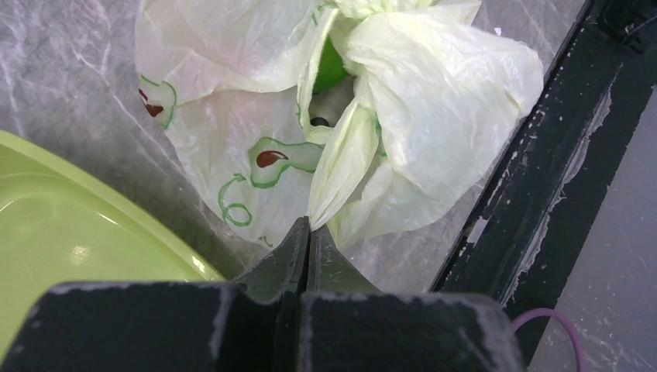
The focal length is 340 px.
Q1. Is the distance from the camera to pixel column 507, row 156 smaller than the distance from the camera to pixel column 483, row 112? Yes or no?
A1. no

Q2. Along the optical axis, what's the offset from pixel column 505, row 80 to pixel column 507, row 192? Round it.
A2. about 0.20 m

Q3. Distance of pixel column 67, row 273 from the lens? Round it.
A3. about 0.27 m

Q4. Pixel column 505, row 80 to pixel column 67, row 273, how far? Round it.
A4. about 0.34 m

Q5. Out of pixel column 526, row 186 and pixel column 346, row 339, which is closer in?
A5. pixel column 346, row 339

